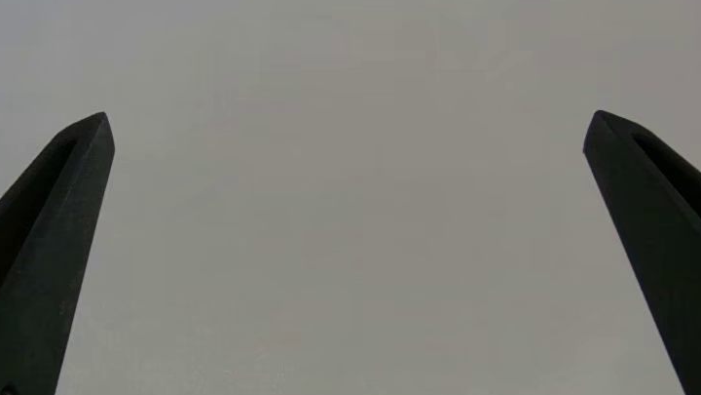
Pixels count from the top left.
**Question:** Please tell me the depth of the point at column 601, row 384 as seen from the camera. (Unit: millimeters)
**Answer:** 203

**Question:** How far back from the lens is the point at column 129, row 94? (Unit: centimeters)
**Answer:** 26

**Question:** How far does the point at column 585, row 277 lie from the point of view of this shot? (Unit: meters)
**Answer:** 0.23

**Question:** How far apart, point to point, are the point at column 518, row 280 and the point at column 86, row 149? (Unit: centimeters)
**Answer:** 17

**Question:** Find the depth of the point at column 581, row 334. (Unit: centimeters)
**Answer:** 21

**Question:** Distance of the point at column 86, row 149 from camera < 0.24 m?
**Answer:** yes

